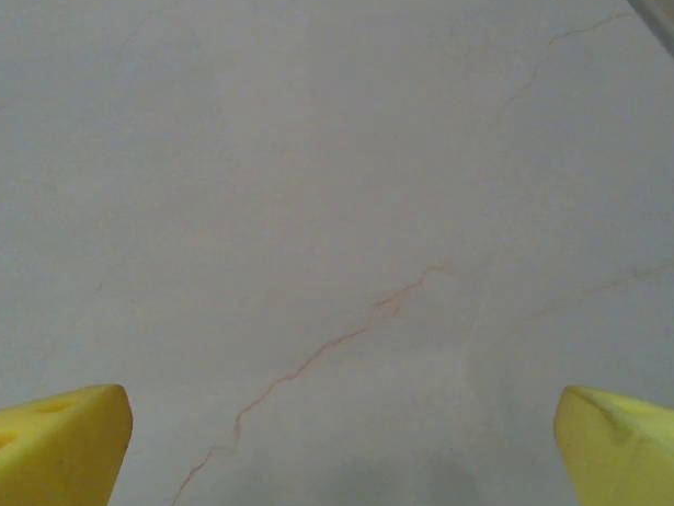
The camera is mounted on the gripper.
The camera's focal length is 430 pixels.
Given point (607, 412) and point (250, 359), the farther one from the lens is point (250, 359).
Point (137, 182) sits 227 mm from the camera.
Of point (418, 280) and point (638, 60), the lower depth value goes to point (418, 280).
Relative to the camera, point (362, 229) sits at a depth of 208 mm.
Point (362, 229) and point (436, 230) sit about 36 mm from each other.
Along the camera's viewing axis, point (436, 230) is 206 mm out.
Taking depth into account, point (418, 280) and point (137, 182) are 154 mm apart.
